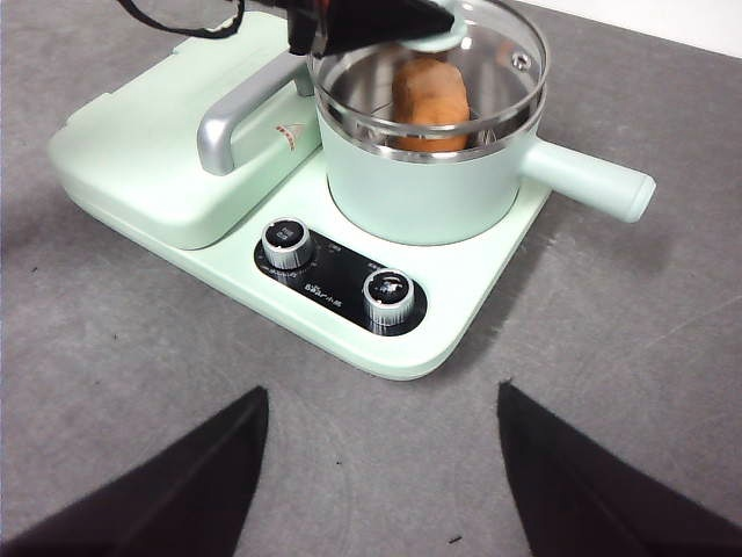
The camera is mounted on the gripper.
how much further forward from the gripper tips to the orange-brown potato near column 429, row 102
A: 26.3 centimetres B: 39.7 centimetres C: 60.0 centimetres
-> A: 26.3 centimetres
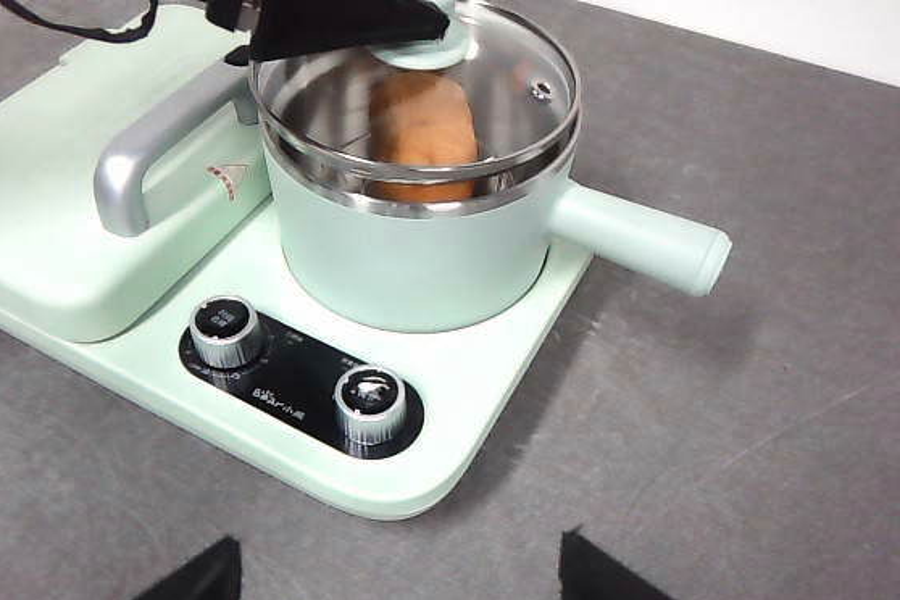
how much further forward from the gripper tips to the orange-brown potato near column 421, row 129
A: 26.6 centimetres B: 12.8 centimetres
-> A: 26.6 centimetres
